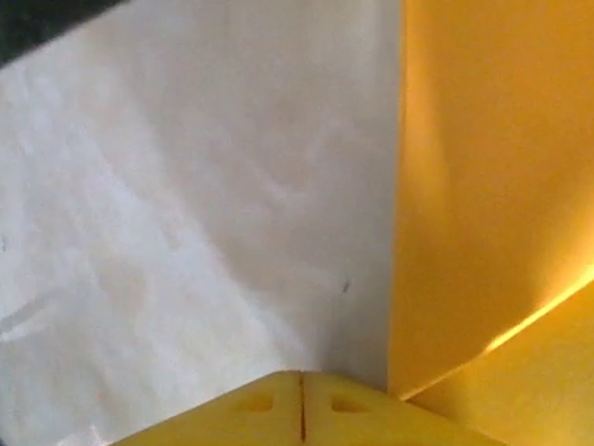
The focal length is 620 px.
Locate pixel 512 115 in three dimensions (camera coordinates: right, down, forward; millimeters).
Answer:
(23, -11, 64)

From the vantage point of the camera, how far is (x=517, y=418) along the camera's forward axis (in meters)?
0.074

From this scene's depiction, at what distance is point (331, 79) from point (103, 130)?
0.068 metres

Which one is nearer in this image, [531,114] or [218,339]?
[531,114]

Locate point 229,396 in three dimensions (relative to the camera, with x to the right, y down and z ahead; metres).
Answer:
(-0.009, 0.023, 0.083)

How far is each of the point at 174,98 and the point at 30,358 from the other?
128 millimetres

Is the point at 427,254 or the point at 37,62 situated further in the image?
the point at 37,62

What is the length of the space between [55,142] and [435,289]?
0.357 ft

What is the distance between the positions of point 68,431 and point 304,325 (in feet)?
0.406

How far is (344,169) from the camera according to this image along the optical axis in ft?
0.274

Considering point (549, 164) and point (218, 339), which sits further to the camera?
point (218, 339)

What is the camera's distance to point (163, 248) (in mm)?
124

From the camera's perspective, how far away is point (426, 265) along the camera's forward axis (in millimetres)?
77

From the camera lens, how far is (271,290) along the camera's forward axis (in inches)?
3.99

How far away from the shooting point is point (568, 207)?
6.3cm

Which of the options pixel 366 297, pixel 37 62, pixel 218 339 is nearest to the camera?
pixel 366 297

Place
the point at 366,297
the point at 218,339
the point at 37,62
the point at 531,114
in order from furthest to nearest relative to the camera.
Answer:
the point at 37,62 → the point at 218,339 → the point at 366,297 → the point at 531,114

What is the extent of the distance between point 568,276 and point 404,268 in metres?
0.021

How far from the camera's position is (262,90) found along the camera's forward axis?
0.092 m

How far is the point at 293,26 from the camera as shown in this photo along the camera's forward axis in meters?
0.084

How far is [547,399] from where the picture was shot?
0.070m

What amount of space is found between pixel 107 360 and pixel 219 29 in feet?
0.308

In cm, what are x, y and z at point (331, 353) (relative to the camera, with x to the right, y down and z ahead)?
(0.5, 1.9, 9.4)
